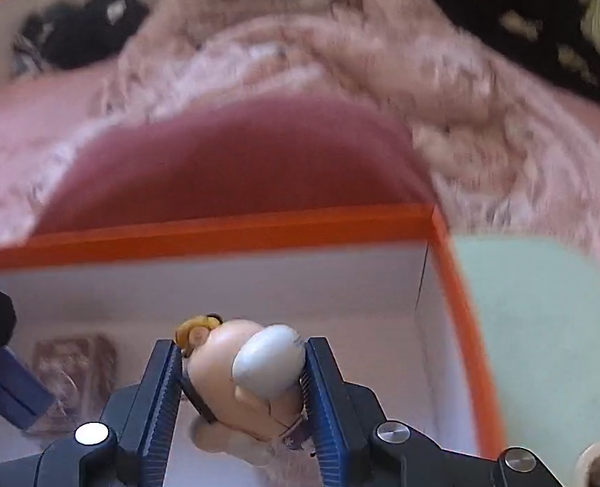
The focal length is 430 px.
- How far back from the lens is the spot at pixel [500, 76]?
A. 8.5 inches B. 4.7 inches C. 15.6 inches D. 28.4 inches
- D
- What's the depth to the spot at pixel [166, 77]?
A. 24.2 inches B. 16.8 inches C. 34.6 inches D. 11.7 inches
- C
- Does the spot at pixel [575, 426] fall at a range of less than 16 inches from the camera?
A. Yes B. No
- A
